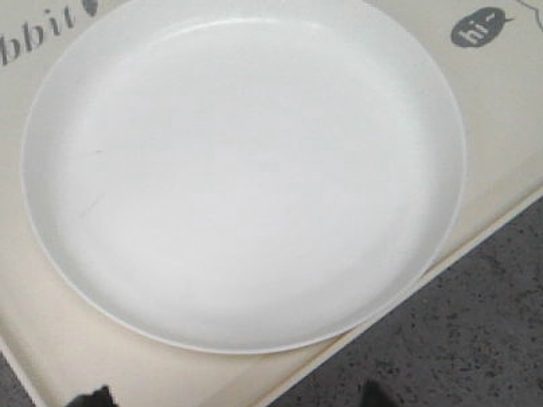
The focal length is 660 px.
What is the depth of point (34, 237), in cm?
28.3
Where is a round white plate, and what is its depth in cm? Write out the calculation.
Position in the image: (243, 164)
Edges: (23, 176), (463, 176)
Size in the image = 463 - 23 = 440 px
Actual size ~ 18.1 cm
Depth = focal length * actual size / size in the image = 660 * 18.1 / 440 = 27.2 cm
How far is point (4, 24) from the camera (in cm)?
32.7
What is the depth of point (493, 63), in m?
0.307
